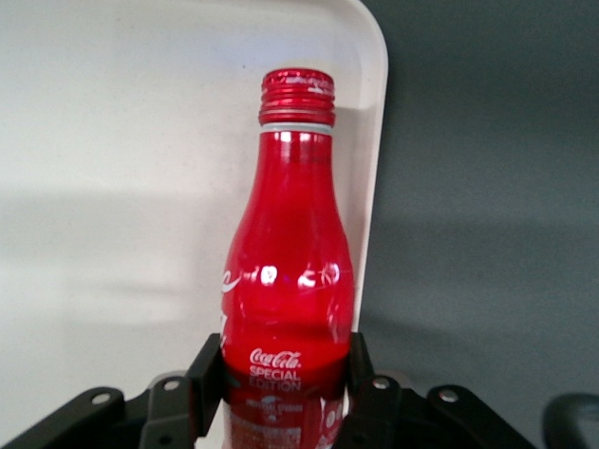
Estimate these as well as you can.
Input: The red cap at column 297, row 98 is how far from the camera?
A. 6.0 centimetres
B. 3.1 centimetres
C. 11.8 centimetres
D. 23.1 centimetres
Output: C
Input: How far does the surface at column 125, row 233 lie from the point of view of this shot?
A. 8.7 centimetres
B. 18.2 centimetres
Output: B
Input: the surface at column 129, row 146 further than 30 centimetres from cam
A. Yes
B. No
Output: B
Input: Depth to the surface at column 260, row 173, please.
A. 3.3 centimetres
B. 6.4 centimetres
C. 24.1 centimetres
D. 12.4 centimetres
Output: D
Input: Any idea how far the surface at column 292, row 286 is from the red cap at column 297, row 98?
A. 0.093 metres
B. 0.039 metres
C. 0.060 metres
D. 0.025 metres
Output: C
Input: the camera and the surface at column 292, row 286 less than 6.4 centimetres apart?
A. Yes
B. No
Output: B
